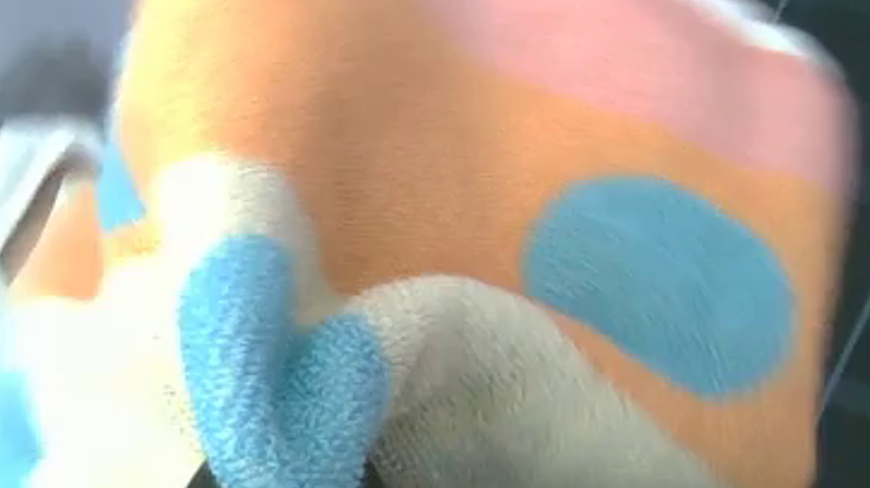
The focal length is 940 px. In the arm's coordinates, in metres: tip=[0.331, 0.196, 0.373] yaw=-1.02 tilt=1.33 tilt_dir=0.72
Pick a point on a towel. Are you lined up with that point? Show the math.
Towel: at (462, 207)
Going straight down, the gripper lands at: (291, 446)
Offset right in the image ~ 0.038 m
Offset up in the image ~ 0.025 m
Image right, in the arm's axes = (cos(yaw), sin(yaw)) = (cos(-1.02), sin(-1.02)) = (0.523, -0.852)
Image up, in the arm's axes = (-sin(yaw), cos(yaw)) = (0.852, 0.523)
Move = offset right * image right + offset up * image up = 0.038 * (0.523, -0.852) + 0.025 * (0.852, 0.523) = (0.041, -0.019) m
Goal = tip + move = (0.331, 0.196) + (0.041, -0.019) = (0.372, 0.177) m
Distance to move = sqrt(0.041**2 + (-0.019)**2) = 0.045 m
Lined up (within 0.02 m)? 0.045 >= 0.02, so no
